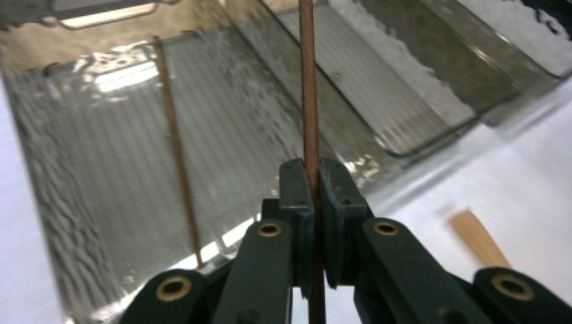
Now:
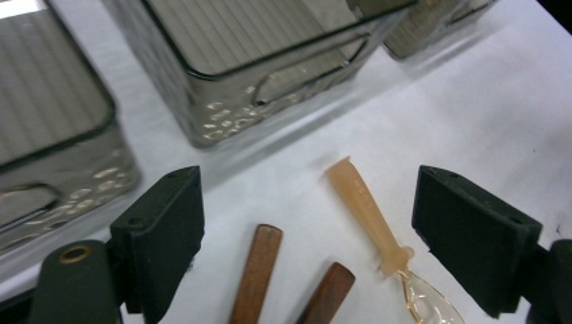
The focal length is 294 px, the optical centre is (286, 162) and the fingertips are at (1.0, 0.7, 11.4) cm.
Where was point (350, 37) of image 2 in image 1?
[465, 127]
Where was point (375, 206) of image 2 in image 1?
[497, 248]
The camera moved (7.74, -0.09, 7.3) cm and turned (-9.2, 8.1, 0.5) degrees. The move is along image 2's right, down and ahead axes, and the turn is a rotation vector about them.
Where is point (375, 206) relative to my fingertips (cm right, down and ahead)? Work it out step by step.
Match in image 1: (497, 248)
Lens distortion: small
Without the rotation = (497, 248) rotated by (9.2, -8.1, -0.5) degrees = (435, 192)
Disparity in x = 435 − 375 = 60 px
Pixels from centre = 435 − 286 = 149 px
Depth = (focal length × move right − pixels from centre × move ahead) ÷ disparity = (294 × 7.74 − 149 × 7.3) ÷ 60 = (2275.56 − 1087.7) ÷ 60 = 1187.86 ÷ 60 = 19.8 cm
Right of the camera = (x − centre x) × depth ÷ focal length = (375 − 286) × 19.8 ÷ 294 = 6.0 cm
Down from the camera = (y − centre y) × depth ÷ focal length = (206 − 162) × 19.8 ÷ 294 = 3.0 cm
From the fingertips = (right, down, depth) − fingertips = (6.0, 3.0, 19.8) − (1.0, 0.7, 11.4) = (5.0, 2.3, 8.4) cm
Between the fingers? no
